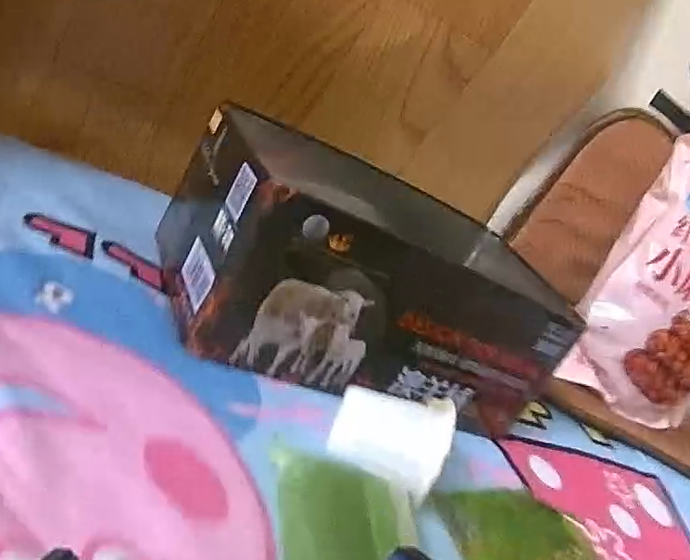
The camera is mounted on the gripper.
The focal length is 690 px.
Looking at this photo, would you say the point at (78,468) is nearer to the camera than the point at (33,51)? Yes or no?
Yes
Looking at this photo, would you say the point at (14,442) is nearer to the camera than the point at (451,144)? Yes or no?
Yes
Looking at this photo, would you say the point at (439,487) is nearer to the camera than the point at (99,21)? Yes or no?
Yes
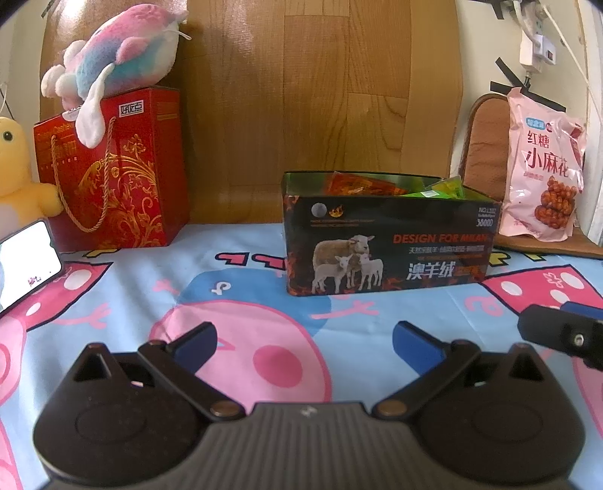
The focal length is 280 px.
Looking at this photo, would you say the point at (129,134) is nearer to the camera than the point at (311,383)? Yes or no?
No
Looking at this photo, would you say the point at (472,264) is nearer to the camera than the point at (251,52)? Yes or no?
Yes
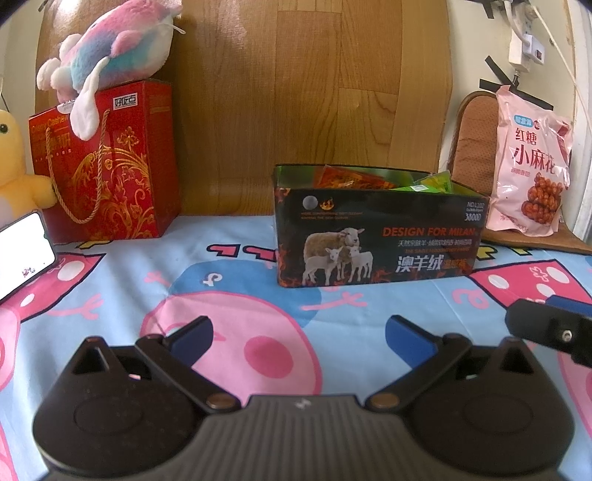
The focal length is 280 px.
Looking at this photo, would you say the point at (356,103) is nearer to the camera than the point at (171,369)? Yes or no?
No
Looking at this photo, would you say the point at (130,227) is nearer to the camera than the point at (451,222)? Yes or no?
No
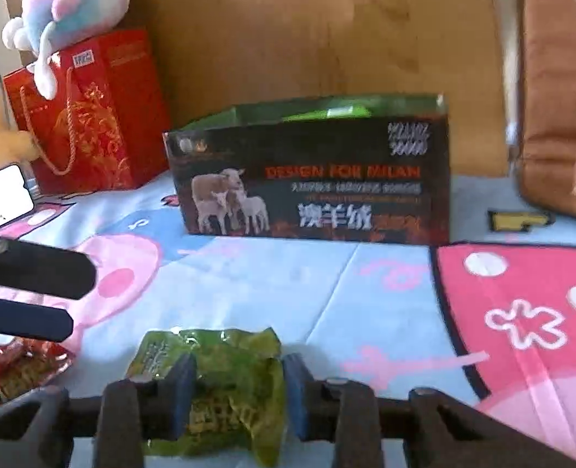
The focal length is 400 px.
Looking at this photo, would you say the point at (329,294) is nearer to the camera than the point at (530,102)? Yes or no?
Yes
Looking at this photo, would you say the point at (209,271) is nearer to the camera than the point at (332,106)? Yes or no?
Yes
